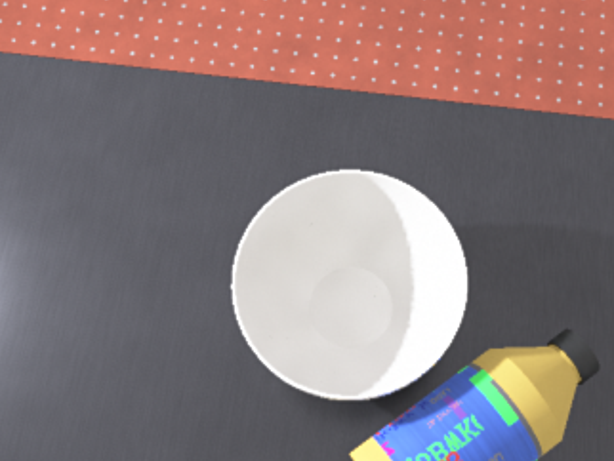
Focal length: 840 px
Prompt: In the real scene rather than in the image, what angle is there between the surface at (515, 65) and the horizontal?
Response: 0 deg

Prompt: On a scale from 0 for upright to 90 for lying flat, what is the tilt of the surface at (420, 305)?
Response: 46 deg

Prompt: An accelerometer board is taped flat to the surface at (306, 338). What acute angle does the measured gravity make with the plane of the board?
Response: 52 deg

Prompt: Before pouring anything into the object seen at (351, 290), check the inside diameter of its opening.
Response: 5 inches

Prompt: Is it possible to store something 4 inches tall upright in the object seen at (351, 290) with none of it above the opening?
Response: no

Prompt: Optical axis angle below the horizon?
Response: 71 deg

